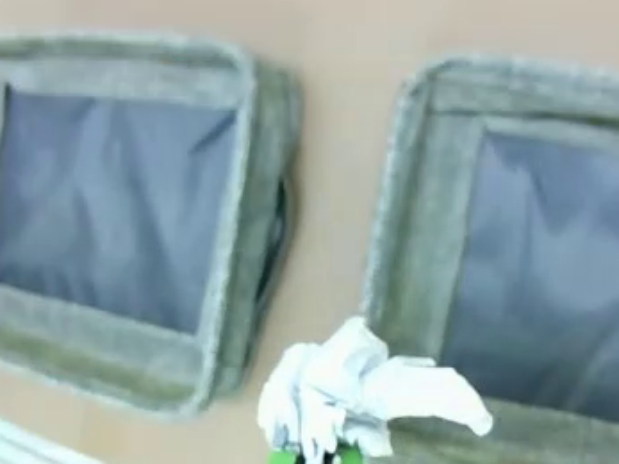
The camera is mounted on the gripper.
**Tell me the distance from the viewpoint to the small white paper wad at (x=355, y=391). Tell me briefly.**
About 0.138 m.

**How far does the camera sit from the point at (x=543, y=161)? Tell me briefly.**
Estimated at 0.363 m.

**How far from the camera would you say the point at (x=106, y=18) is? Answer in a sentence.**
It's roughly 0.461 m from the lens.

